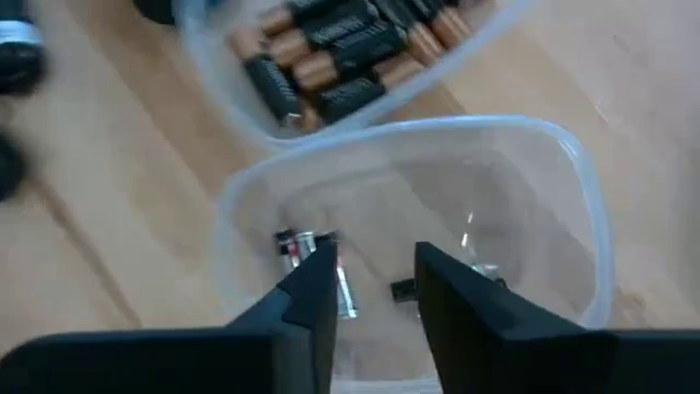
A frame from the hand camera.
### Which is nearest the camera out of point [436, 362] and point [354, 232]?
point [436, 362]

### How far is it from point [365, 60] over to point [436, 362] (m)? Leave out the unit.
0.12

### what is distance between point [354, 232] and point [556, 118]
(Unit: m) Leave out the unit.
0.11

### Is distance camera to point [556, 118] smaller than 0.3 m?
Yes.

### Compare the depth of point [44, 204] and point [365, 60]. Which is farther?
point [44, 204]

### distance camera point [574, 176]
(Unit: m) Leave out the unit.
0.16

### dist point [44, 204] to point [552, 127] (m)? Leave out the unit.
0.28

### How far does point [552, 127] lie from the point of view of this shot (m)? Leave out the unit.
0.16

